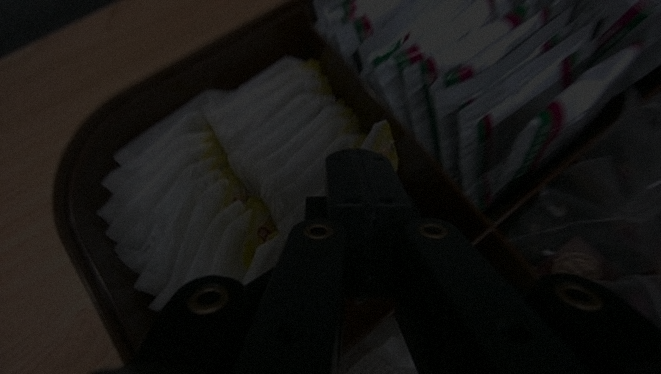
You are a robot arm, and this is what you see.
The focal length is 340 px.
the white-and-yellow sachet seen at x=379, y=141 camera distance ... 15.1 centimeters
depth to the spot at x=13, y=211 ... 18.1 centimeters
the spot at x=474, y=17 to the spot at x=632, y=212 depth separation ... 3.0 centimeters
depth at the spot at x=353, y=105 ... 16.5 centimeters
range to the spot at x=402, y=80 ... 14.5 centimeters
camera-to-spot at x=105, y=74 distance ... 20.9 centimeters
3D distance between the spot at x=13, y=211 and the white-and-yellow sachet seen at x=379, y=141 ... 19.8 centimeters
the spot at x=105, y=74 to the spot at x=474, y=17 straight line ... 21.4 centimeters
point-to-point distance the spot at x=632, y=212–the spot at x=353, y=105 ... 12.0 centimeters
